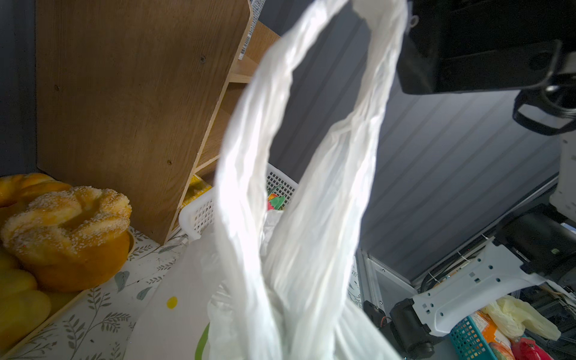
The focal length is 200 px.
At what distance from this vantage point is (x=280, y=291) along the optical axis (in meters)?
0.06

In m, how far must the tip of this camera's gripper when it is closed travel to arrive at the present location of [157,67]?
0.31

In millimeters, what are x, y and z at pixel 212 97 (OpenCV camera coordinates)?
(-100, -103, 266)

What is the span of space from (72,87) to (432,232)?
36.64 inches

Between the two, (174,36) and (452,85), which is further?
(174,36)

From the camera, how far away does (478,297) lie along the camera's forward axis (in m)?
0.34

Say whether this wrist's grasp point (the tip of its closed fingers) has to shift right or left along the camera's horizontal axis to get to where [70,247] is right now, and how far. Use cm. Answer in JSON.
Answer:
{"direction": "left", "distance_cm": 25.9}

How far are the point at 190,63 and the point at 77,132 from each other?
23.7 centimetres

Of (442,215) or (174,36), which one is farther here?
(442,215)

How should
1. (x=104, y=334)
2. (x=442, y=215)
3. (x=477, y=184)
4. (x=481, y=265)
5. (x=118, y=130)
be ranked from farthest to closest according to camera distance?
(x=442, y=215), (x=477, y=184), (x=481, y=265), (x=118, y=130), (x=104, y=334)

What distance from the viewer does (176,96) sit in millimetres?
274

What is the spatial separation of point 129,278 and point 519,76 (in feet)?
1.57

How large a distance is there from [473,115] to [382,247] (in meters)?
0.46

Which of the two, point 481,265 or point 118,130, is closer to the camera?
point 118,130

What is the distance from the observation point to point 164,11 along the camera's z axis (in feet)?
0.79

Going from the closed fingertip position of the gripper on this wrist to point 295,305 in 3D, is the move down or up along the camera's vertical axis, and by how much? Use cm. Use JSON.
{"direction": "up", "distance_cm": 1.8}

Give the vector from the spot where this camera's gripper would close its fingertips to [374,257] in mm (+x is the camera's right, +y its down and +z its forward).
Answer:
(326, 218, 662)

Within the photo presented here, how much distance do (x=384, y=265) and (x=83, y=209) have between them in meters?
0.85

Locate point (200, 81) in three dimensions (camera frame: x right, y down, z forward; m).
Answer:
(-0.114, -0.120, 0.261)

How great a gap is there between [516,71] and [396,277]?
2.616ft

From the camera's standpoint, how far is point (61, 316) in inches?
10.15

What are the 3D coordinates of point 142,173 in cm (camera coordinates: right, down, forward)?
(-24.1, -1.0, 33.3)

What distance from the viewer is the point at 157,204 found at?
35.1 cm

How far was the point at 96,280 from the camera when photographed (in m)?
0.28

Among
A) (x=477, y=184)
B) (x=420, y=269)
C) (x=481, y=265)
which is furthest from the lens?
(x=420, y=269)

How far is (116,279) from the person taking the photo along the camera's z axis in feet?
1.03

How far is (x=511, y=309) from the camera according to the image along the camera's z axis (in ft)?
2.06
